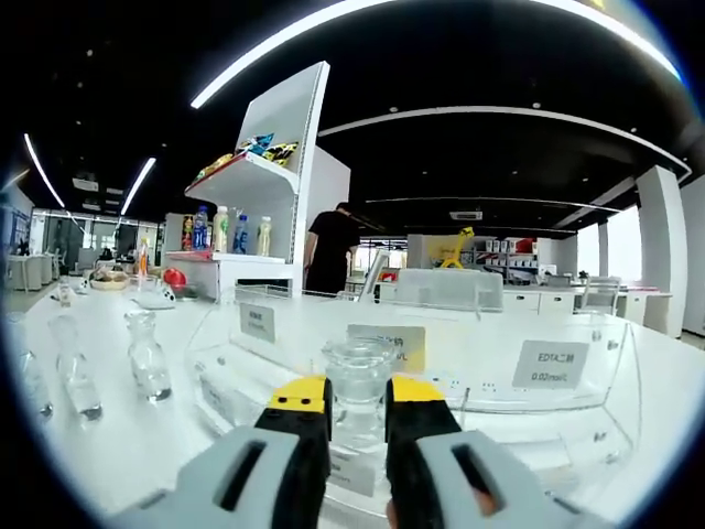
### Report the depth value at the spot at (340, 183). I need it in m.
Approximately 3.528m

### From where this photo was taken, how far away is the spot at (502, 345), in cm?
Approximately 11.4cm

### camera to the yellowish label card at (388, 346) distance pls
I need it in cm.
Approximately 11.8cm

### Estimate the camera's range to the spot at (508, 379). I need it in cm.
Approximately 10.2cm

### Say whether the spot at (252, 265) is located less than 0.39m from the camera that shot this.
No

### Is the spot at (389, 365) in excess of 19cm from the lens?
No

